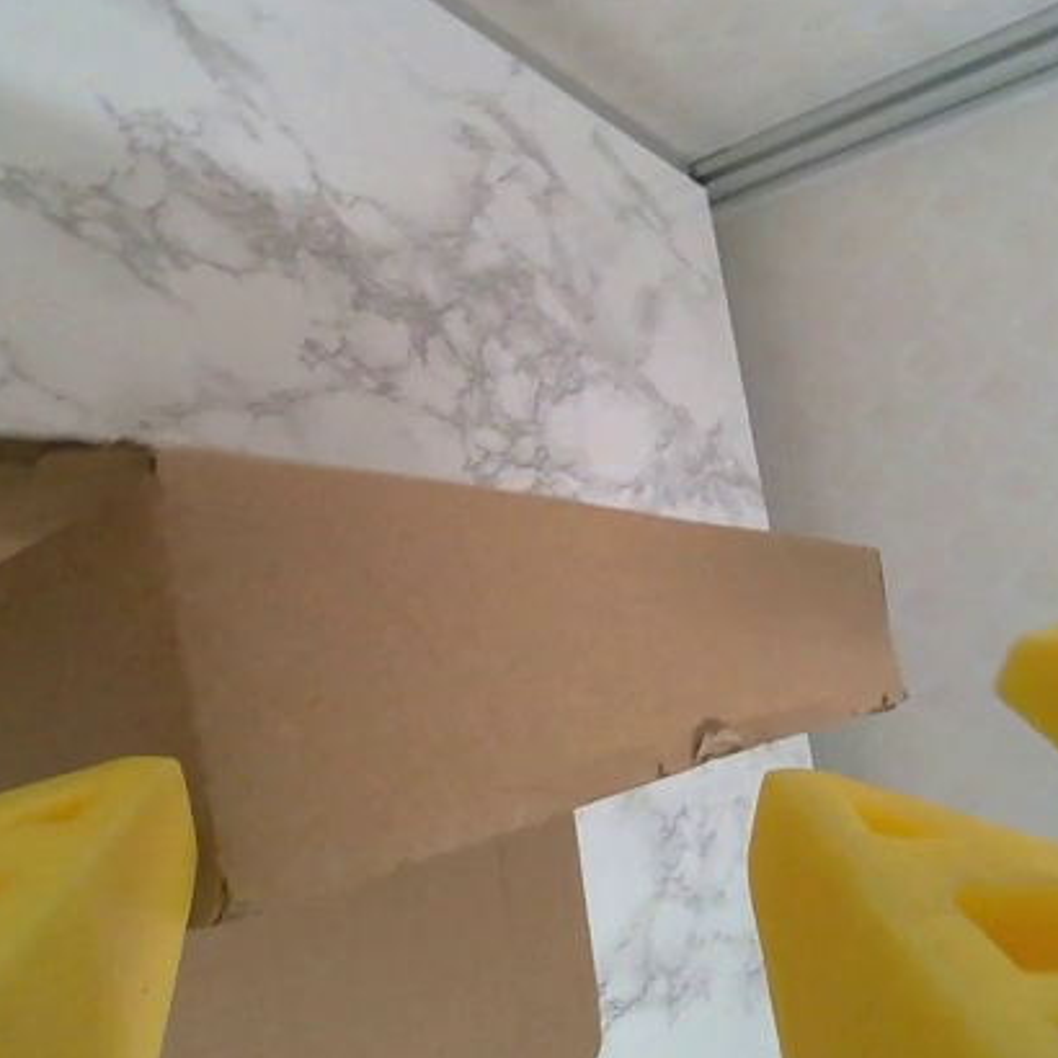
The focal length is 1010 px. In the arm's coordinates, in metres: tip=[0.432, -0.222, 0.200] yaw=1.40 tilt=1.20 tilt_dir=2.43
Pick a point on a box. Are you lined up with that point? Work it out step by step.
Box: pixel (393, 674)
Going straight down, the gripper lands at: (333, 825)
Gap right in the image ≈ 0.010 m
Gap up in the image ≈ 0.018 m
Image right, in the arm's axes = (cos(yaw), sin(yaw)) = (cos(1.40), sin(1.40)) = (0.170, 0.985)
Image up, in the arm's axes = (-sin(yaw), cos(yaw)) = (-0.985, 0.170)
Move = gap right × image right + gap up × image up = 0.010 × (0.170, 0.985) + 0.018 × (-0.985, 0.170) = (-0.016, 0.013) m
Target = tip + move = (0.432, -0.222) + (-0.016, 0.013) = (0.416, -0.209) m
Length of the move = √((-0.016)² + 0.013²) = 0.021 m
Lined up (within 0.02 m)? 0.021 ≥ 0.02, so no
